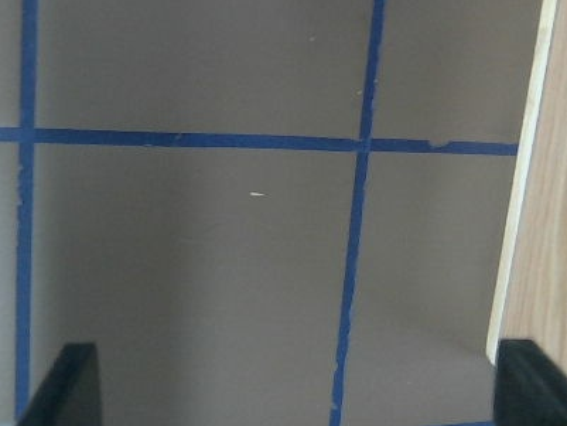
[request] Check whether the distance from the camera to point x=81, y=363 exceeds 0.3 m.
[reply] no
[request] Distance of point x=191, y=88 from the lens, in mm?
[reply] ~451 mm
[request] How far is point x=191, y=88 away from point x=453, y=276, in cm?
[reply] ~25.9 cm
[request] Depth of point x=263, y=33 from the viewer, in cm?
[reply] ~45.7 cm
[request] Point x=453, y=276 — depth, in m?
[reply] ~0.543 m
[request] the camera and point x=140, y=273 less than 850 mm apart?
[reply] yes
